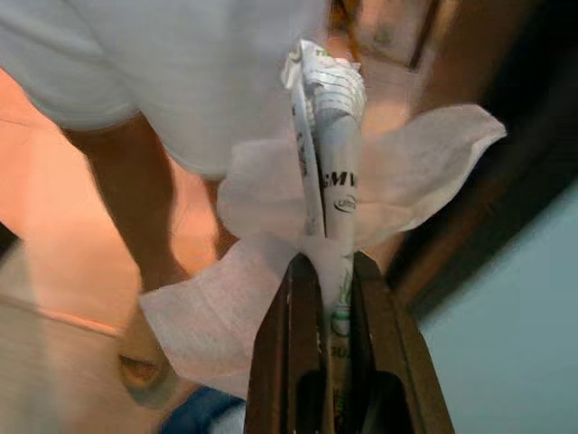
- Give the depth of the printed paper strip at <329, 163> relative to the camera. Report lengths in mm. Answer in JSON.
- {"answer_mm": 89}
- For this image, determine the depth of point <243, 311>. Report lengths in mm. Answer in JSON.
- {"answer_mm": 118}
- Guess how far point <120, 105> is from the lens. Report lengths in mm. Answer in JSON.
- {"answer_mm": 412}
